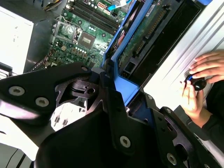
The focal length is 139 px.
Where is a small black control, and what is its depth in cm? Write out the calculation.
Pixel: (198, 84)
Edges: (188, 75), (204, 87)
Size in the image = √((204 − 188)² + (87 − 75)²) = 20 px
Real size ≈ 6.3 cm
Distance = focal length × real size ÷ size in the image = 139 × 6.3 ÷ 20 = 43.8 cm
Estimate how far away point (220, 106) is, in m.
0.652
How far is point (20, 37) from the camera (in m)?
0.273
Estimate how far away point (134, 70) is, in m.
0.133
